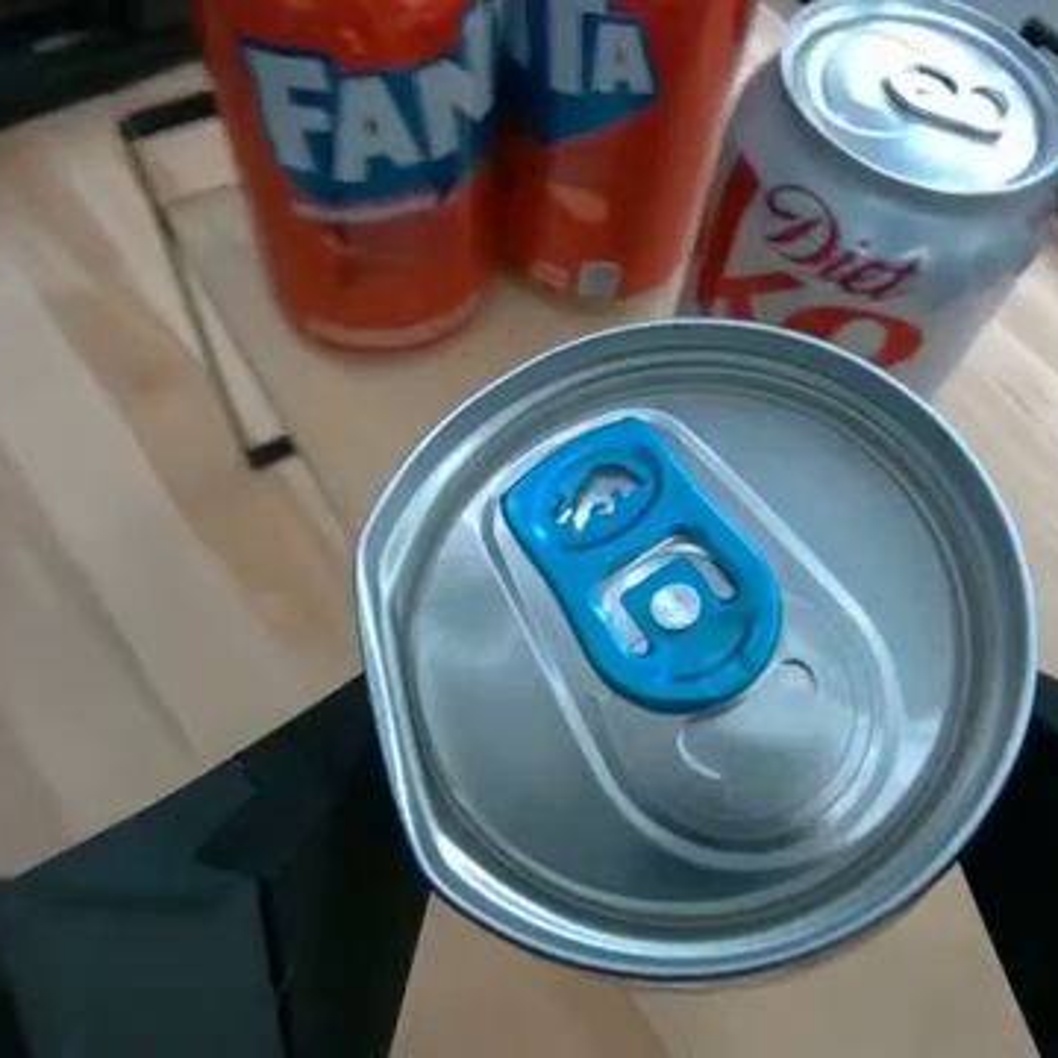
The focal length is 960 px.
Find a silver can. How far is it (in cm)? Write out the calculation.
Pixel: (695, 639)
Opposite edges: (377, 713), (1028, 582)
Span in pixels = √((1028 - 377)² + (713 - 582)²) = 664 px
Real span ≈ 5.8 cm
Depth = focal length × real span / span in pixels = 960 × 5.8 / 664 = 8.4 cm
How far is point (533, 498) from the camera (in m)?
0.090
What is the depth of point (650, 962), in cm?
7.9
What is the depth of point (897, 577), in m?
0.089
